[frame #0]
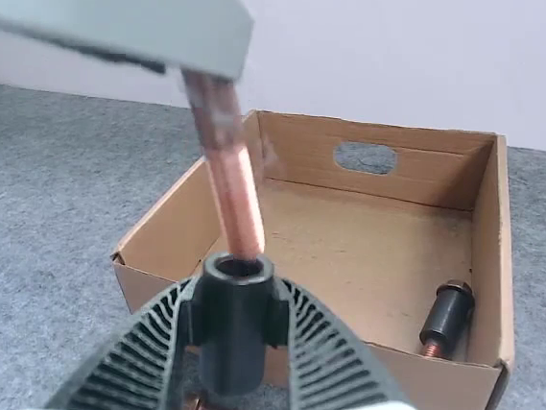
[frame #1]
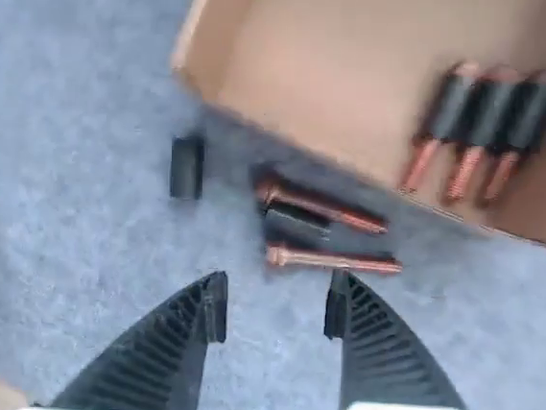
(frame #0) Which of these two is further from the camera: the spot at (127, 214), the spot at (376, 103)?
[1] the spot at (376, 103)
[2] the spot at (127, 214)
1
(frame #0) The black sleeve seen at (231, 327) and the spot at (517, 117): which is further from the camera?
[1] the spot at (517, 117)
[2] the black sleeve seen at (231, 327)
1
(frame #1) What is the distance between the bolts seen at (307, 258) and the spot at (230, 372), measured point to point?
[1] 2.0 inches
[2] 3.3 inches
2
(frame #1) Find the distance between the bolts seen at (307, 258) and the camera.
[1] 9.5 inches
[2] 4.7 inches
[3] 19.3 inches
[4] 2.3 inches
1
